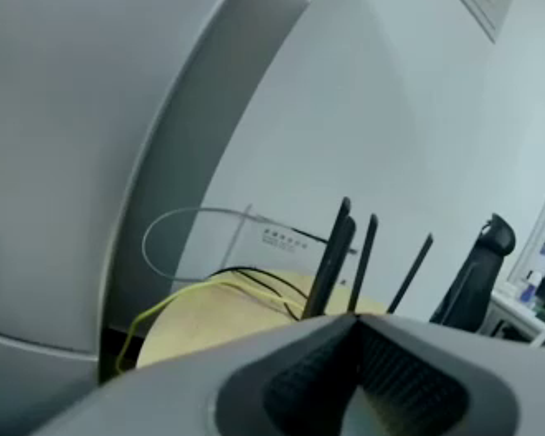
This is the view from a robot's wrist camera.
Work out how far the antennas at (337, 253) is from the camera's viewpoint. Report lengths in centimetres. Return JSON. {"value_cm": 18.6}
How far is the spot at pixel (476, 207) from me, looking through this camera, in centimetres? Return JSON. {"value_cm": 62.5}
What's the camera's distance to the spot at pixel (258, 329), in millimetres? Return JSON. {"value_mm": 345}
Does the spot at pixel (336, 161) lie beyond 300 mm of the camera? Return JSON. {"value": true}
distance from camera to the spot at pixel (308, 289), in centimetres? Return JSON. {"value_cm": 51.5}
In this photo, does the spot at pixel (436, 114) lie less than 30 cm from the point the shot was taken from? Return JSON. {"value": false}
